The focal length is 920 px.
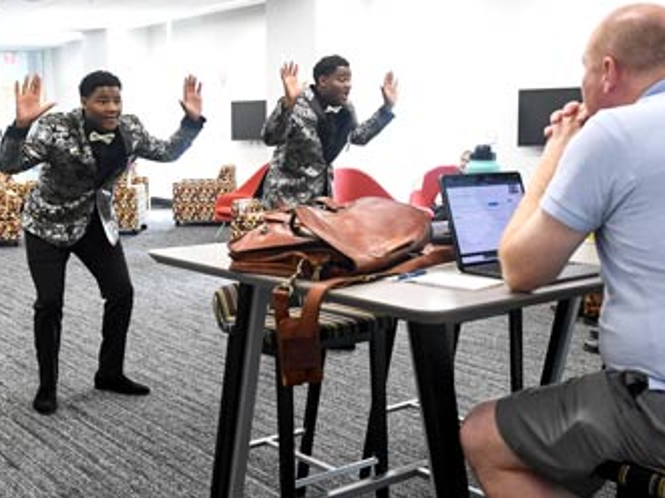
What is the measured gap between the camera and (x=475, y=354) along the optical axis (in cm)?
508

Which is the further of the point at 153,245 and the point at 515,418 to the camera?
the point at 153,245

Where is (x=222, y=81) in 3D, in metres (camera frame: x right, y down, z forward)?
(-1.67, -2.53, 13.90)

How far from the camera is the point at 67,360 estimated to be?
5.01 metres

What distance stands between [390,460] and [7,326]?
3.48 metres

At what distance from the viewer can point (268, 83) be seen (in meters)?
12.5

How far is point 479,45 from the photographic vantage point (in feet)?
32.4

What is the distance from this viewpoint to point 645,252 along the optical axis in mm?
1587

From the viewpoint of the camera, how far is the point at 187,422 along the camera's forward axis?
12.8ft

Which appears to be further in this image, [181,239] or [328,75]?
[181,239]

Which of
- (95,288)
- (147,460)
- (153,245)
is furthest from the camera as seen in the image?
(153,245)

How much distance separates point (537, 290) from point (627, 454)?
0.36m

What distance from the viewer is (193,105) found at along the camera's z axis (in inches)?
160

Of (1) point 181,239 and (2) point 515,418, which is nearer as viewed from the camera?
(2) point 515,418

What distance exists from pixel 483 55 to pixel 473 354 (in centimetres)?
550

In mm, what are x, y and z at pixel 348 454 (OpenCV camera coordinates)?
(61, 783, 3493)

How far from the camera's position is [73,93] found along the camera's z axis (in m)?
18.1

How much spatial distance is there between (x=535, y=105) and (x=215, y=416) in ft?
20.2

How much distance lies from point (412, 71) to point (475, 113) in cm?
108

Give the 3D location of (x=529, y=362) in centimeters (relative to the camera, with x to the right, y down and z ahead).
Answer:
(107, 62, 502)

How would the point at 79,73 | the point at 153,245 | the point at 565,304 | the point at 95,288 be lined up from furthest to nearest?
the point at 79,73 → the point at 153,245 → the point at 95,288 → the point at 565,304

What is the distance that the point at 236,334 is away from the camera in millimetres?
2399

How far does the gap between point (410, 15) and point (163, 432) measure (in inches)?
308
